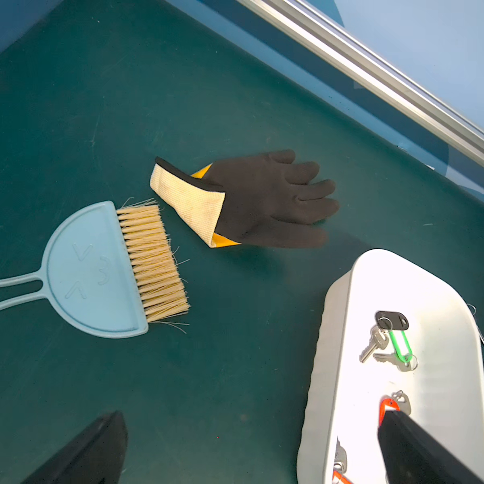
my fingertips and the white storage box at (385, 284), less than 600 millimetres apart? Yep
To aim at the black glove at (251, 200), where should the TCP go, across and up or down (mm)? No need to be exact. left 2 and up 8
Compute the distance along the gripper's forward axis from the finger tips to the black glove at (251, 200). [mm] No need to be exact. Digits only. 220
